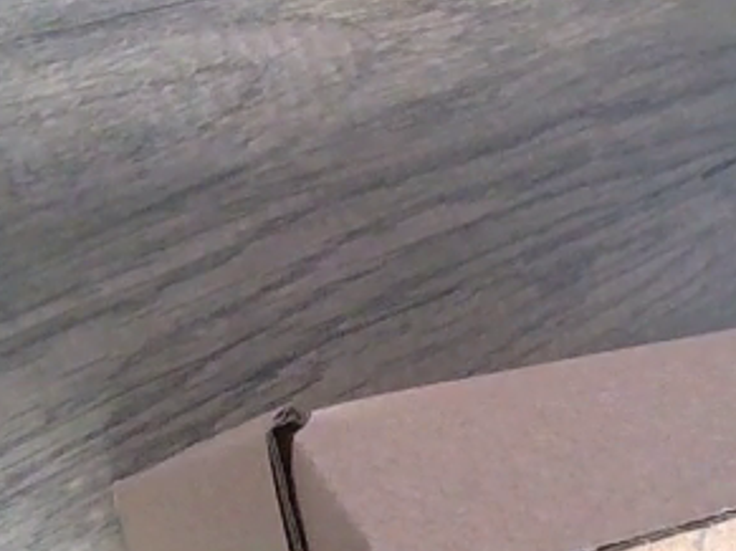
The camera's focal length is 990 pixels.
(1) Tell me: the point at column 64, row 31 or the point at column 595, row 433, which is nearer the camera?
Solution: The point at column 595, row 433
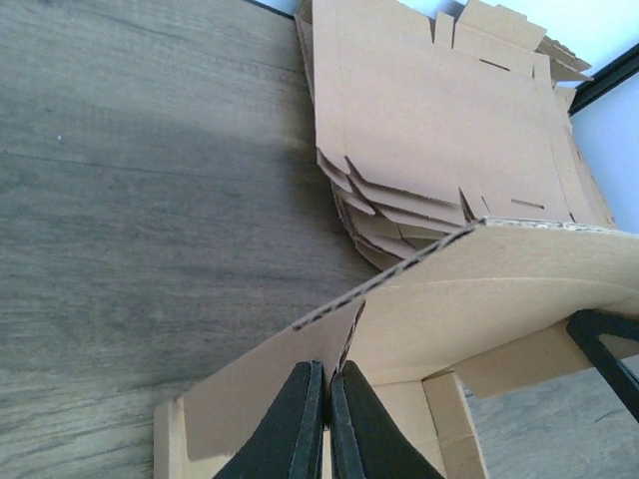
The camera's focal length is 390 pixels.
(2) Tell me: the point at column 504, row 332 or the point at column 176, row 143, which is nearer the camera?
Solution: The point at column 504, row 332
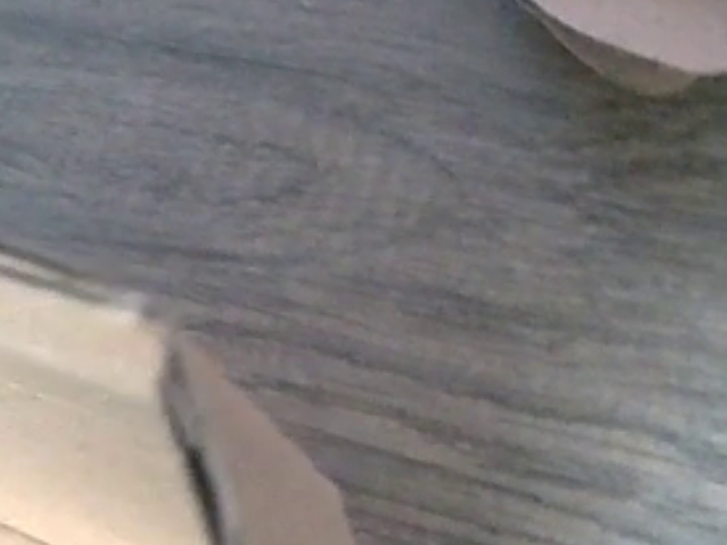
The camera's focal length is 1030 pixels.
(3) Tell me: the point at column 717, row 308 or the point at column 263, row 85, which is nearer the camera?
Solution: The point at column 717, row 308
